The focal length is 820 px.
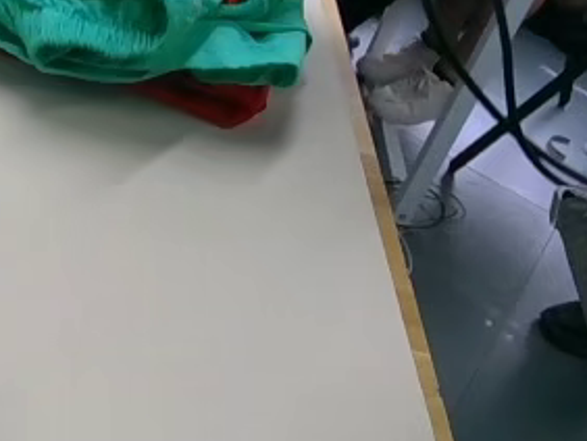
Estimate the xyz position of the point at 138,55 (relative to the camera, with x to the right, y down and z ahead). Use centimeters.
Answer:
(-6.9, -7.4, 35.8)

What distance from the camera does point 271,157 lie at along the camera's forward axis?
40.9cm

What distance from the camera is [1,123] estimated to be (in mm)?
353

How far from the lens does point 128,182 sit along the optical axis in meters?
0.350

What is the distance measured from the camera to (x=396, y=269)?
36.3cm

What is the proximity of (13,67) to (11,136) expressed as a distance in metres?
0.063

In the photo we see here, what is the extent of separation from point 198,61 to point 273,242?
0.314 feet

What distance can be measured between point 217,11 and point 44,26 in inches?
3.37

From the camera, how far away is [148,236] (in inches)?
12.76

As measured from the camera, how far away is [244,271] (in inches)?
12.80

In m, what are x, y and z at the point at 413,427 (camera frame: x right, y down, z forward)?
(0.039, 0.069, 0.292)

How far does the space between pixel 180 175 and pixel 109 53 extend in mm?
63

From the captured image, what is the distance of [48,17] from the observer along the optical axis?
0.349 m

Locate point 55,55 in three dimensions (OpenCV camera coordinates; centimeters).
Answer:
(-10.7, -7.4, 35.7)

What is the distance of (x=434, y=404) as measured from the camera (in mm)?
305

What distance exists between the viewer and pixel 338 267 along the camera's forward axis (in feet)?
1.148

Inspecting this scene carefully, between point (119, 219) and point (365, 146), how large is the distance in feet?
0.550

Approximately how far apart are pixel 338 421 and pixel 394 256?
10.7cm
